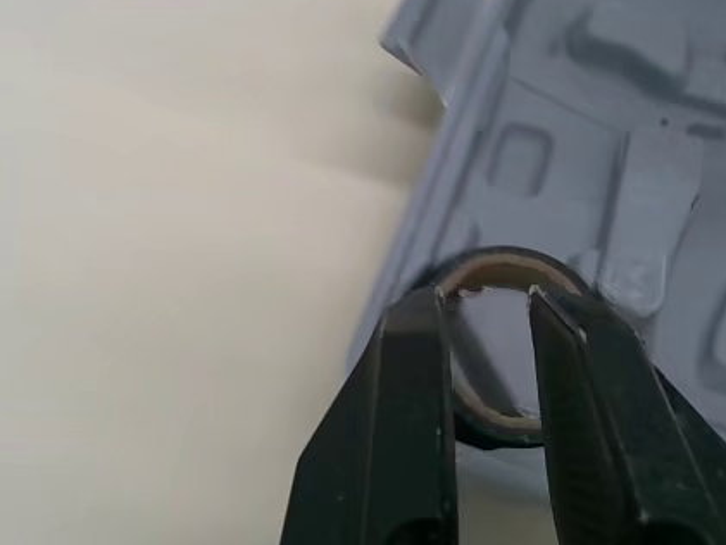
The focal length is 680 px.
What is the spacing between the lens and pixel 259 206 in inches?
6.64

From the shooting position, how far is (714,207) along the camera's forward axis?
0.162 metres

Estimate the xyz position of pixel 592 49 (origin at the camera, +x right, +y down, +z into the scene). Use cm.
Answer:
(6.2, -6.0, 17.5)

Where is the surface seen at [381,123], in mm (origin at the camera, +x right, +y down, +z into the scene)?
(5, -40, 183)

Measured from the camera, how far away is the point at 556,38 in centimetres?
18.8

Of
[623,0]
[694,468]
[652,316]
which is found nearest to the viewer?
[694,468]

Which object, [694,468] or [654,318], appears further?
[654,318]

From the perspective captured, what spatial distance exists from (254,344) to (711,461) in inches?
4.13

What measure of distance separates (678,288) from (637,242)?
0.018 meters

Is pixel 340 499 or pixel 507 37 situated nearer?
pixel 340 499

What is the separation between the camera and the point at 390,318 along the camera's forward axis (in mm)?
85

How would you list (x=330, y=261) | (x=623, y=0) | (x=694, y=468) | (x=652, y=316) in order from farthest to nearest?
(x=623, y=0)
(x=330, y=261)
(x=652, y=316)
(x=694, y=468)

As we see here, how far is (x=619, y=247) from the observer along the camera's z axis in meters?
0.142

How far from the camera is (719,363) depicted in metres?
0.140

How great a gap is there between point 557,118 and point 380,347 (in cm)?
11.7

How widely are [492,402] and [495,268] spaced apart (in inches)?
1.12

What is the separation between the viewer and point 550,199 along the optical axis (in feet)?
0.523

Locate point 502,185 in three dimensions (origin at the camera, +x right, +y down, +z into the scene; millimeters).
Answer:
(34, -21, 163)

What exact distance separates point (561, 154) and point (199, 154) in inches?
3.62

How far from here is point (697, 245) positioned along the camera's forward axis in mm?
156

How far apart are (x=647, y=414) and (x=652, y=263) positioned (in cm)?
8.4

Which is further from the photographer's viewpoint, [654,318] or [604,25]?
[604,25]

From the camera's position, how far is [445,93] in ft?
0.513
